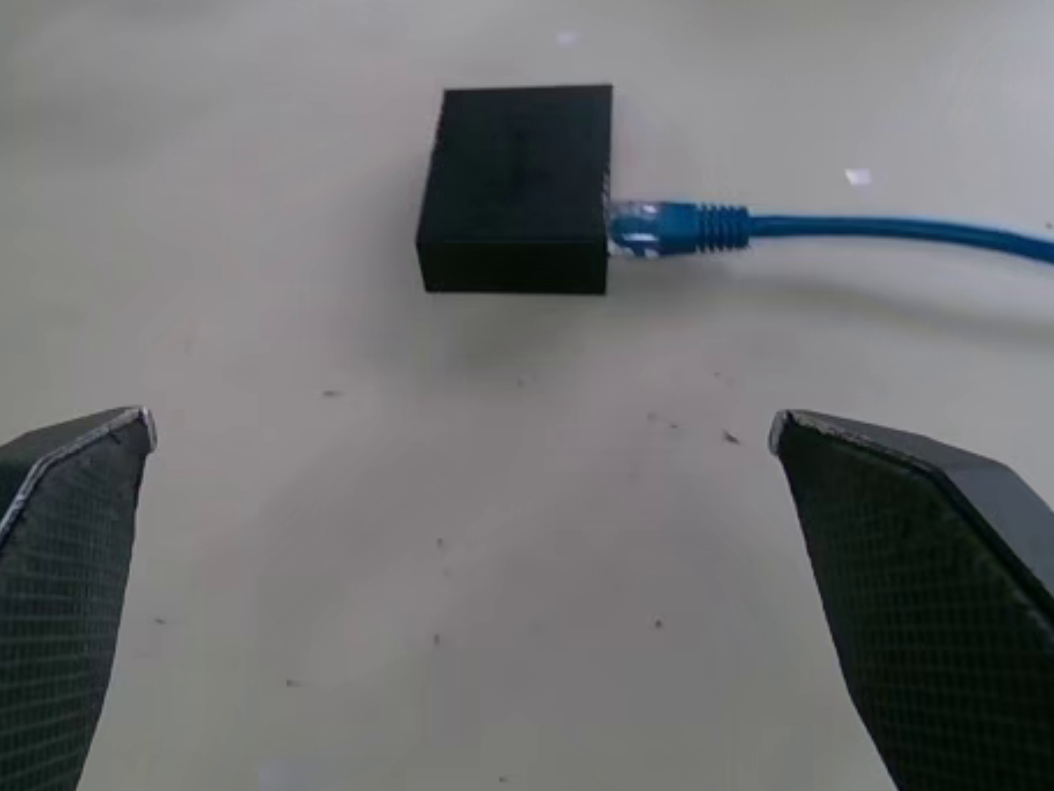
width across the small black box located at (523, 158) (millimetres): 41
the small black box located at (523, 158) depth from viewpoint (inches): 8.3
